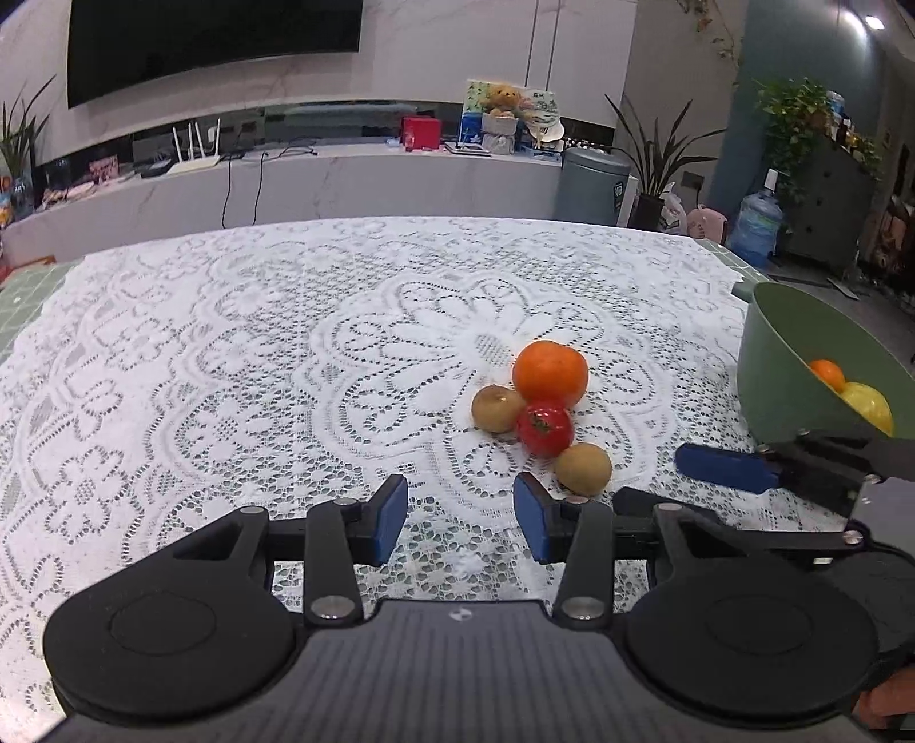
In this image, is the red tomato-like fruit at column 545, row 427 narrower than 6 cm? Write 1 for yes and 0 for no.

1

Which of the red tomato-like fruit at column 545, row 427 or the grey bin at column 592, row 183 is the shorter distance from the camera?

The red tomato-like fruit is nearer.

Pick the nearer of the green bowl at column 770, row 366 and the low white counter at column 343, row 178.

That's the green bowl.

